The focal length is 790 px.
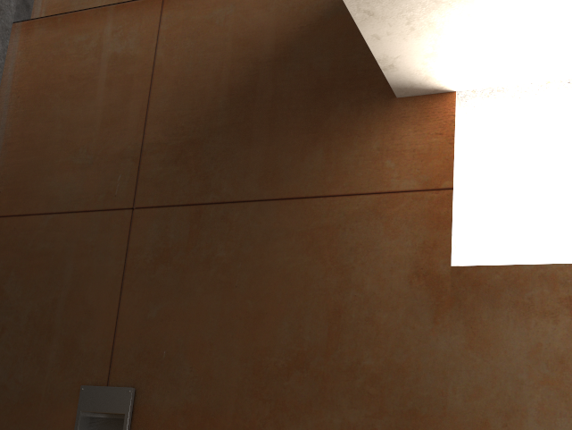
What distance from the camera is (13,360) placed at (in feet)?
9.79

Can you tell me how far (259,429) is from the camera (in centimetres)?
251

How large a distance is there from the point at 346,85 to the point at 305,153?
28 cm

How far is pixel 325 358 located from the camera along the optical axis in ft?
8.24

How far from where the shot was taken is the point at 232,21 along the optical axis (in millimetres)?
3117

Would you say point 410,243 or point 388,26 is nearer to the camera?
point 388,26

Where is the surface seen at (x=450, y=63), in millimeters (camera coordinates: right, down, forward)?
(509, -466, 2490)

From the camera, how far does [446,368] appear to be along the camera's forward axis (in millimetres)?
2355

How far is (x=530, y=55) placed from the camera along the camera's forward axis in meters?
2.41

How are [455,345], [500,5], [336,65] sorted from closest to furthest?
[500,5] < [455,345] < [336,65]

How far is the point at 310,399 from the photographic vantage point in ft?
8.16

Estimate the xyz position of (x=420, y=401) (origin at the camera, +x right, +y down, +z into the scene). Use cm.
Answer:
(40, 56, 235)

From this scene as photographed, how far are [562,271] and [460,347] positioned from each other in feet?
1.21

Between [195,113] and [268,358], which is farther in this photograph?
[195,113]

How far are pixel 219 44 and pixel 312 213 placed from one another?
0.84 m

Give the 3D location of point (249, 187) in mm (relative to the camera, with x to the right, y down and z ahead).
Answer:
(-131, -98, 2835)

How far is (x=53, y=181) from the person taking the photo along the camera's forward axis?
10.5 feet

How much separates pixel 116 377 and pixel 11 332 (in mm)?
539

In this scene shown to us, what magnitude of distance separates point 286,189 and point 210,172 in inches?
12.7

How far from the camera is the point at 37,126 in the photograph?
10.9ft

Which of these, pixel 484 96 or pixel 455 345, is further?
pixel 484 96

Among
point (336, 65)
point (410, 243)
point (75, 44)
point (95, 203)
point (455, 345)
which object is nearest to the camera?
point (455, 345)

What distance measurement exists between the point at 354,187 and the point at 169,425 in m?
1.02
